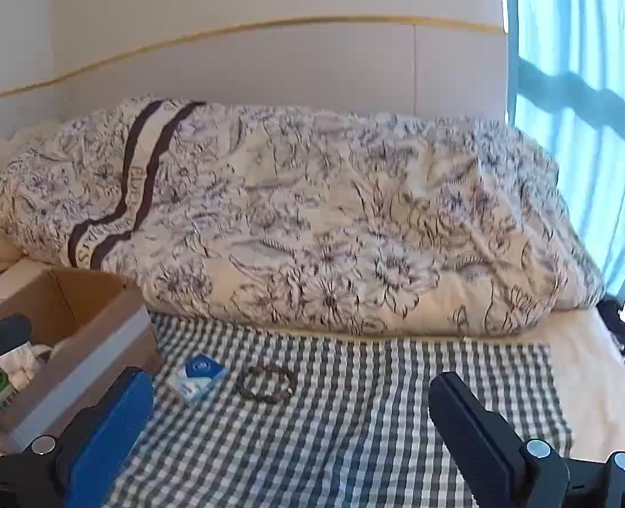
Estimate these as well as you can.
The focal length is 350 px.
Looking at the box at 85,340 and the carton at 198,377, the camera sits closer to the box.
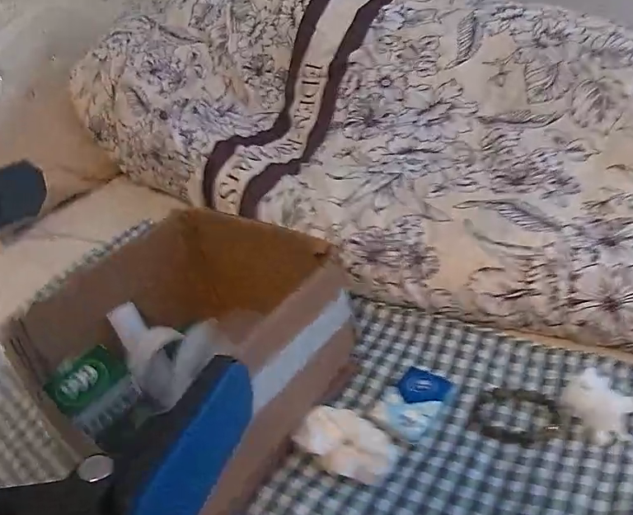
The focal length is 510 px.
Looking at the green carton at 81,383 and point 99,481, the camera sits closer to point 99,481.
